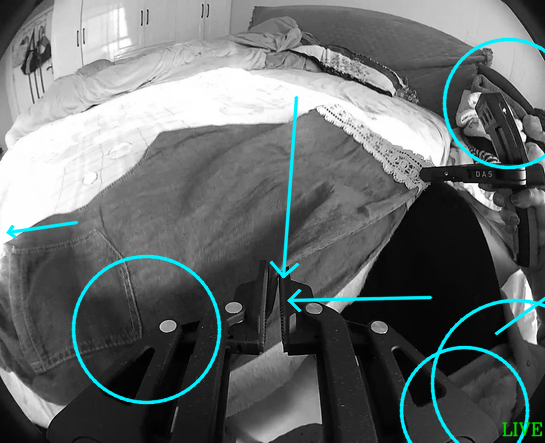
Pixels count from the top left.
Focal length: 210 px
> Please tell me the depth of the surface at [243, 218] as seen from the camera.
Around 0.162 metres.
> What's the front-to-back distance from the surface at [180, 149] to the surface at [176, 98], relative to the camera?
0.200 metres, approximately.
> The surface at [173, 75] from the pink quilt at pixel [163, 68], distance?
It's about 0.055 metres.
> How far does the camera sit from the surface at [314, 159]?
It's roughly 0.226 metres from the lens.
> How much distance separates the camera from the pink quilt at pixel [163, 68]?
0.588 metres or so.
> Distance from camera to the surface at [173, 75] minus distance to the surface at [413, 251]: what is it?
About 0.442 metres further away.
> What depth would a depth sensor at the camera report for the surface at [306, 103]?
It's roughly 0.408 metres from the lens.
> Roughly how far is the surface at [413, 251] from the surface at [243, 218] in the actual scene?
approx 0.166 metres
